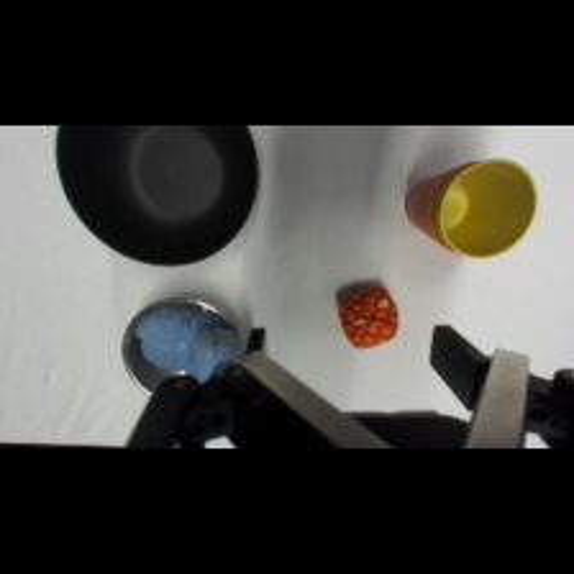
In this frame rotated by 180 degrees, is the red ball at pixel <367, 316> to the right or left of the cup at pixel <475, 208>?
right
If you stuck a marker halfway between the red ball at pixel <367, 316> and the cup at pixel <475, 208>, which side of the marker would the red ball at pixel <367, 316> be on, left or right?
left
